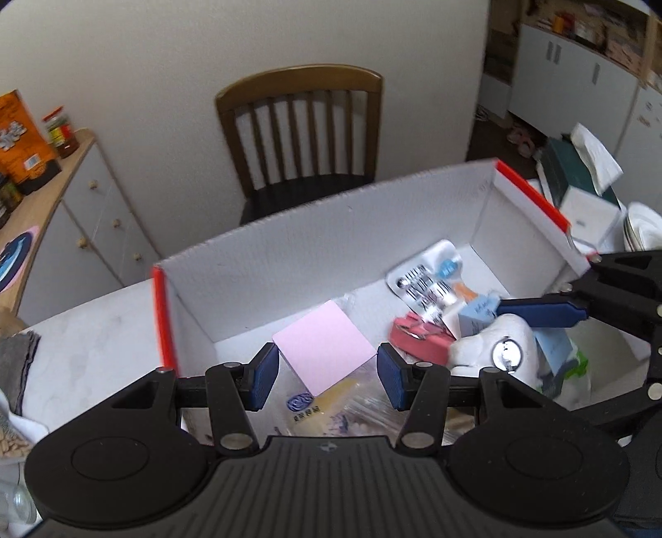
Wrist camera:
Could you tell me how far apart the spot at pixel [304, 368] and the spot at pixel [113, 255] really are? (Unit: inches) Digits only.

28.5

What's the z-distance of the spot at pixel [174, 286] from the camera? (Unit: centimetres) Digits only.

18.8

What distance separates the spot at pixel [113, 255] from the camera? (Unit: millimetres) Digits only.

643

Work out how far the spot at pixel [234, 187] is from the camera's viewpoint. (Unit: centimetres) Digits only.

94.7

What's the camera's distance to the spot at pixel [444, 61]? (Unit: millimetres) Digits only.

805

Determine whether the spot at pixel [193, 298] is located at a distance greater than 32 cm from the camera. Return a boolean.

False

